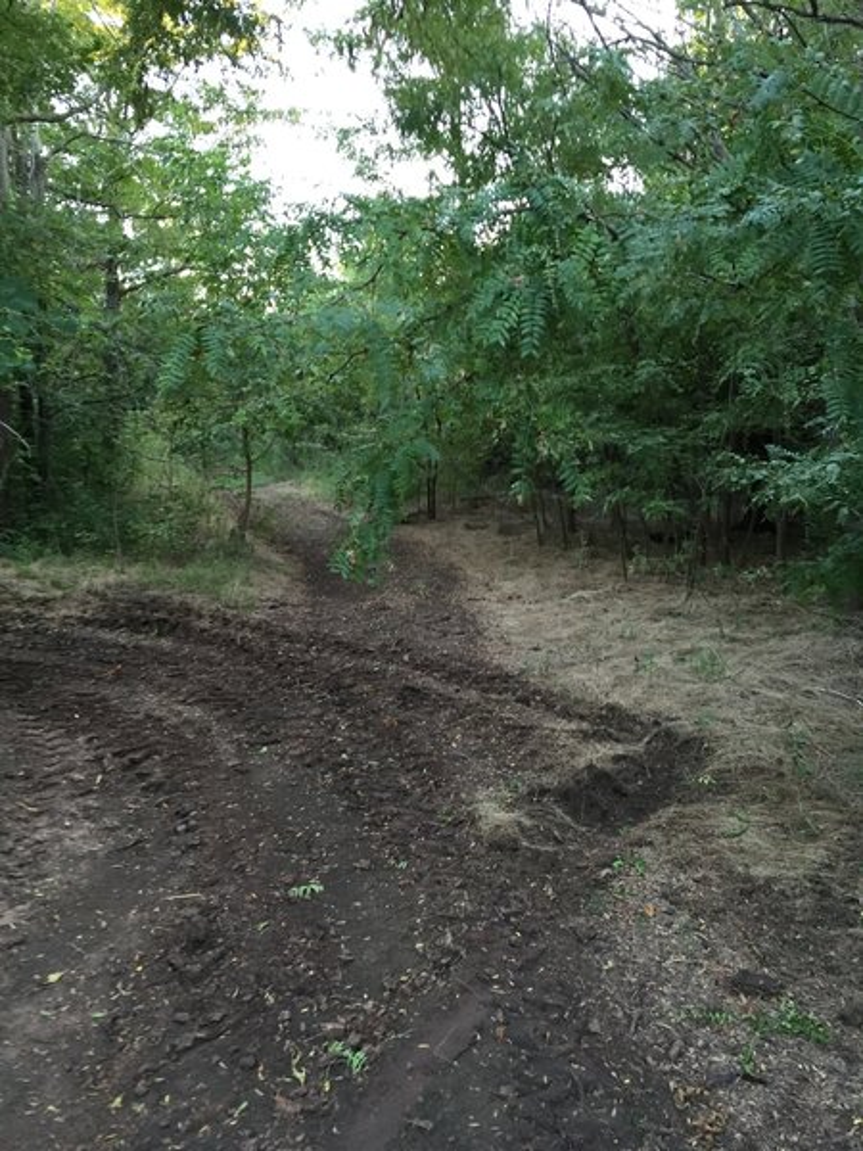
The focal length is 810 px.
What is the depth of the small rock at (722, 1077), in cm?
277.3
